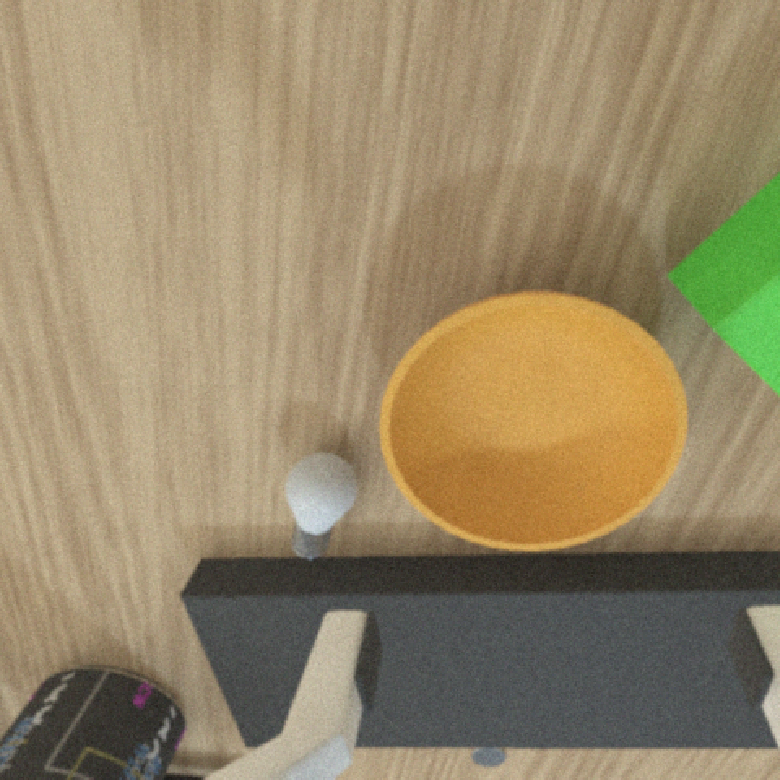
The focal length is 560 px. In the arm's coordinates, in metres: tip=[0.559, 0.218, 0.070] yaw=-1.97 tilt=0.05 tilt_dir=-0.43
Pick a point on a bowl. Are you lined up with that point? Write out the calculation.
Bowl: pixel (533, 421)
Going straight down, the gripper lands at: (530, 424)
Gap right in the picture ≈ 0.001 m
Gap up in the picture ≈ 0.001 m
Picture right, in the arm's axes = (cos(yaw), sin(yaw)) = (cos(-1.97), sin(-1.97)) = (-0.389, -0.921)
Picture up, in the arm's axes = (-sin(yaw), cos(yaw)) = (0.921, -0.389)
Move = gap right × picture right + gap up × picture up = 0.001 × (-0.389, -0.921) + 0.001 × (0.921, -0.389) = (0.001, -0.001) m
Goal = tip + move = (0.559, 0.218) + (0.001, -0.001) = (0.560, 0.217) m
Distance to move = √(0.001² + (-0.001)²) = 0.001 m
Lined up (within 0.02 m)? 0.001 < 0.02, so yes
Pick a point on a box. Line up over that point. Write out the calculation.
Box: pixel (515, 642)
Going straight down, the gripper lands at: (530, 424)
Gap right in the picture ≈ -0.007 m
Gap up in the picture ≈ -0.095 m
Picture right, in the arm's axes = (cos(yaw), sin(yaw)) = (cos(-1.97), sin(-1.97)) = (-0.389, -0.921)
Picture up, in the arm's axes = (-sin(yaw), cos(yaw)) = (0.921, -0.389)
Move = gap right × picture right + gap up × picture up = -0.007 × (-0.389, -0.921) + (-0.095) × (0.921, -0.389) = (-0.085, 0.043) m
Goal = tip + move = (0.559, 0.218) + (-0.085, 0.043) = (0.474, 0.261) m
Distance to move = √((-0.085)² + 0.043²) = 0.095 m
Lined up before the move (within 0.02 m)? 0.095 ≥ 0.02, so no
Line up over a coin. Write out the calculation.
Coin: pixel (489, 758)
Going straight down, the gripper lands at: (530, 424)
Gap right in the picture ≈ -0.021 m
Gap up in the picture ≈ -0.217 m
Picture right, in the arm's axes = (cos(yaw), sin(yaw)) = (cos(-1.97), sin(-1.97)) = (-0.389, -0.921)
Picture up, in the arm's axes = (-sin(yaw), cos(yaw)) = (0.921, -0.389)
Move = gap right × picture right + gap up × picture up = -0.021 × (-0.389, -0.921) + (-0.217) × (0.921, -0.389) = (-0.192, 0.104) m
Goal = tip + move = (0.559, 0.218) + (-0.192, 0.104) = (0.367, 0.322) m
Distance to move = √((-0.192)² + 0.104²) = 0.218 m
Lined up before the move (within 0.02 m)? 0.218 ≥ 0.02, so no
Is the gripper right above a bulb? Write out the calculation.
Bulb: pixel (319, 499)
Going straight down, the gripper lands at: (530, 424)
Gap right in the picture ≈ -0.073 m
Gap up in the picture ≈ -0.015 m
Picture right, in the arm's axes = (cos(yaw), sin(yaw)) = (cos(-1.97), sin(-1.97)) = (-0.389, -0.921)
Picture up, in the arm's axes = (-sin(yaw), cos(yaw)) = (0.921, -0.389)
Move = gap right × picture right + gap up × picture up = -0.073 × (-0.389, -0.921) + (-0.015) × (0.921, -0.389) = (0.015, 0.073) m
Goal = tip + move = (0.559, 0.218) + (0.015, 0.073) = (0.574, 0.291) m
Distance to move = √(0.015² + 0.073²) = 0.075 m
Lined up (within 0.02 m)? 0.075 ≥ 0.02, so no
